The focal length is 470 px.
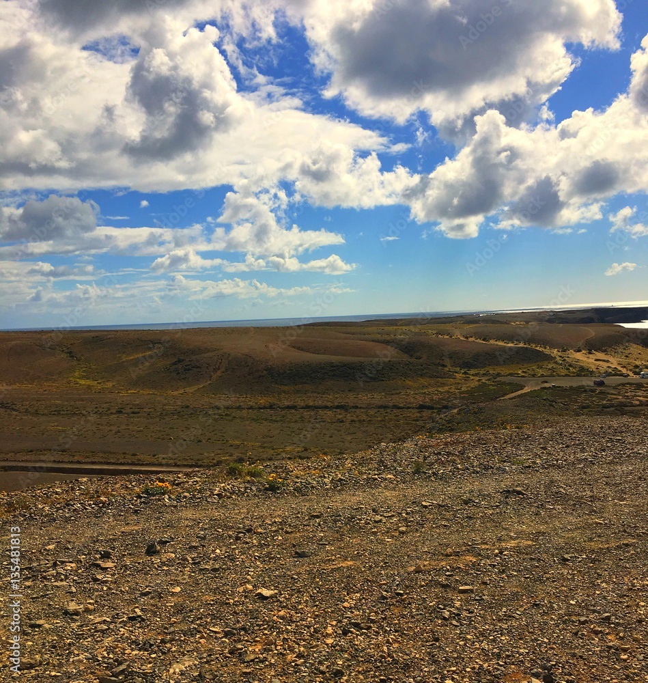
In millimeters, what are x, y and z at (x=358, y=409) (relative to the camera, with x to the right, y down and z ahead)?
(4069, 7939, 55469)

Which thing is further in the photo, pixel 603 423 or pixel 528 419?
pixel 528 419

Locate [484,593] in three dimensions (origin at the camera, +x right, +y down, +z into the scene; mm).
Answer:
(3288, 5156, 9727)

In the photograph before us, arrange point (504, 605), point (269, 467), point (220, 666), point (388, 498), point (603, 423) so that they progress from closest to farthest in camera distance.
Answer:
point (220, 666)
point (504, 605)
point (388, 498)
point (269, 467)
point (603, 423)

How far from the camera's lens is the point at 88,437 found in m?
42.9

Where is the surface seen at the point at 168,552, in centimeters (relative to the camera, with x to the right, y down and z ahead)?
(-389, 528, 1187)

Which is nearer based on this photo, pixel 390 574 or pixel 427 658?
pixel 427 658

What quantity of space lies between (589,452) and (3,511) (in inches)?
891

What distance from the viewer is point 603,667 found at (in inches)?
296

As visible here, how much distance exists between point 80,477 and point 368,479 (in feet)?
71.6

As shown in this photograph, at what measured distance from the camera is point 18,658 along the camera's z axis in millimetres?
7906

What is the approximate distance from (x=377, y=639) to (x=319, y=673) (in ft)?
4.16

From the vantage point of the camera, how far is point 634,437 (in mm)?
23141

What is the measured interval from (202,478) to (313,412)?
1385 inches

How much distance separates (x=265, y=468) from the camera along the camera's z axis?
21.2 meters

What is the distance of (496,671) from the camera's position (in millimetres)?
7547

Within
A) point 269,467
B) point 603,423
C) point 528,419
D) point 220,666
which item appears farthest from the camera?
point 528,419

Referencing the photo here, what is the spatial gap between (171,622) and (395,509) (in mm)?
7582

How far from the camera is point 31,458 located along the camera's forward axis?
118ft

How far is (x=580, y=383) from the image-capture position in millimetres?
64500

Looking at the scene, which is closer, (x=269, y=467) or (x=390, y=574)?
(x=390, y=574)

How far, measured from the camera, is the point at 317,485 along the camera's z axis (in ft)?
57.5

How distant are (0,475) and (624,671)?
36243 mm
